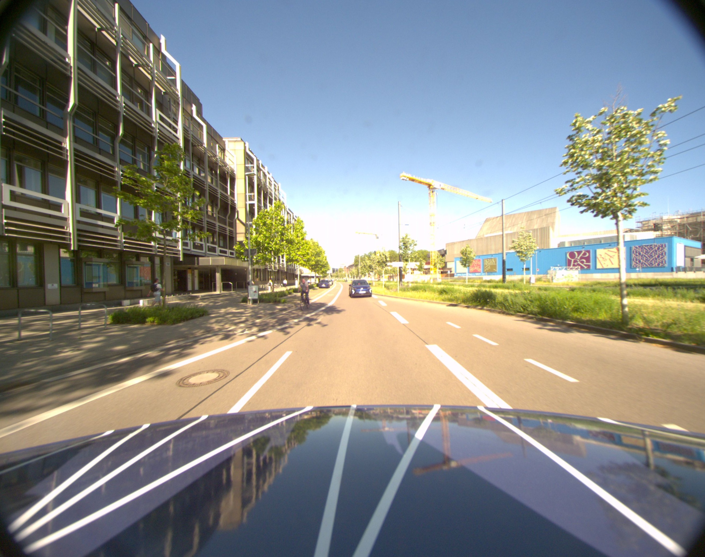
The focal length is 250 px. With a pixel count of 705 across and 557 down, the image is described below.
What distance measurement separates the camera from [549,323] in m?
7.66

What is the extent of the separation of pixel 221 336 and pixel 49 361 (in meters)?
3.65

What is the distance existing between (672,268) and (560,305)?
65678 mm

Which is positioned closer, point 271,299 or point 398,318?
point 398,318

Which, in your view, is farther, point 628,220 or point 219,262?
point 219,262

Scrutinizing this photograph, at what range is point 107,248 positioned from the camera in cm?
1397

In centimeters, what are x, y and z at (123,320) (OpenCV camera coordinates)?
(-894, 152, 962)

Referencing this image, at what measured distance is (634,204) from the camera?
6.17m

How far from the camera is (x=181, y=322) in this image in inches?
402

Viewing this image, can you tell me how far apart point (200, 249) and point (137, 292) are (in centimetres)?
1194

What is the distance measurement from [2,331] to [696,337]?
19.9 meters

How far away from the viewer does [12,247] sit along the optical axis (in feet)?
35.6

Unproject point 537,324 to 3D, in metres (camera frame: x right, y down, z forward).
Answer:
(5.94, 1.40, 7.99)

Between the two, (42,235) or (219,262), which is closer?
(42,235)

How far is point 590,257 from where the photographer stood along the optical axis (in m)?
56.5

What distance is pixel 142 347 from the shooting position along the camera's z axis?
6898 mm

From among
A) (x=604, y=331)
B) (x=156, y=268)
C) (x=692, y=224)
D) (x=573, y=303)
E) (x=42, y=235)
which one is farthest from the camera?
(x=692, y=224)

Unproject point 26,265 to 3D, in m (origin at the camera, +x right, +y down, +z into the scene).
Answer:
(-15.32, -0.74, 11.58)

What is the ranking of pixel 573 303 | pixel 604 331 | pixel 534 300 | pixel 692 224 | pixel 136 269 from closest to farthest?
pixel 604 331
pixel 573 303
pixel 534 300
pixel 136 269
pixel 692 224

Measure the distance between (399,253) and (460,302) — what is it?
12143 millimetres

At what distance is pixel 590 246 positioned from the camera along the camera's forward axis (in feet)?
185

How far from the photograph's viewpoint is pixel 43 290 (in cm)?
1177

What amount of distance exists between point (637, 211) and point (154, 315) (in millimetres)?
15759
